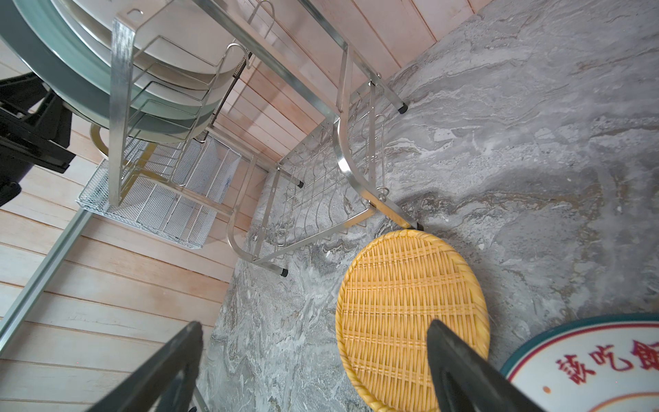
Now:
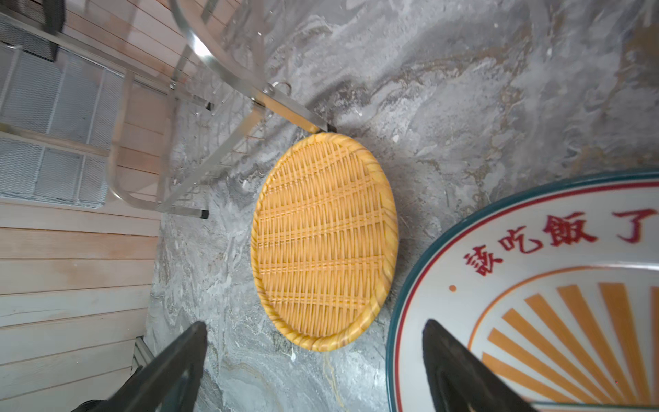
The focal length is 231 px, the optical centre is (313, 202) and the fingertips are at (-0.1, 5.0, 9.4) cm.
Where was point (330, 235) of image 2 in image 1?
[416, 317]
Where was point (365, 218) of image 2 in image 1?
[454, 308]
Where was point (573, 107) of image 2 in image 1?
[646, 255]
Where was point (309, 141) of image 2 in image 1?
[401, 234]
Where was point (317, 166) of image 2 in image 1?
[407, 254]
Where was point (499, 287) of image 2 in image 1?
[594, 398]
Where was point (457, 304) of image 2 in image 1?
[552, 406]
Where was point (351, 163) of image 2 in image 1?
[441, 260]
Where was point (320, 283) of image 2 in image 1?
[405, 359]
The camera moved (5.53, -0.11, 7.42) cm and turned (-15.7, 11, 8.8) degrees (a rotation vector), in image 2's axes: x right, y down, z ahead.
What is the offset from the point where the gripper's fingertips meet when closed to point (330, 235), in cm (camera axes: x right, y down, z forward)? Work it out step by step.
Match in image 1: (416, 317)
Lens distortion: small
Corrected for the turn = (416, 317) rotated by (15.7, -11, -8.8) degrees = (370, 230)
Parallax in x = 370 − 330 = 40 px
Pixels from centre = 370 − 313 = 57 px
Depth = (focal length × move right − pixels from centre × move ahead) ÷ parallax = (231 × 5.53 − 57 × 7.42) ÷ 40 = (1277.43 − 422.94) ÷ 40 = 854.49 ÷ 40 = 21.4 cm
Right of the camera ≈ 1.5 cm
Down from the camera ≈ 2.9 cm
From the fingertips = (right, down, depth) − fingertips = (1.5, 2.9, 21.4) − (-0.1, 5.0, 9.4) = (1.6, -2.1, 12.0) cm
Is that point where the fingertips would close? no
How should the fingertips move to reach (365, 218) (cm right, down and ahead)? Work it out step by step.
Match in image 1: (454, 308)
Lens distortion: small
Corrected for the turn = (454, 308) rotated by (15.7, -11, -8.8) degrees = (400, 217)
Parallax in x = 400 − 365 = 35 px
Pixels from centre = 400 − 313 = 87 px
Depth = (focal length × move right − pixels from centre × move ahead) ÷ parallax = (231 × 5.53 − 87 × 7.42) ÷ 35 = (1277.43 − 645.54) ÷ 35 = 631.89 ÷ 35 = 18.1 cm
Right of the camera = (x − centre x) × depth ÷ focal length = (365 − 313) × 18.1 ÷ 231 = 4.1 cm
Down from the camera = (y − centre y) × depth ÷ focal length = (218 − 202) × 18.1 ÷ 231 = 1.3 cm
From the fingertips = (right, down, depth) − fingertips = (4.1, 1.3, 18.1) − (-0.1, 5.0, 9.4) = (4.2, -3.7, 8.7) cm
Is that point where the fingertips would close? no
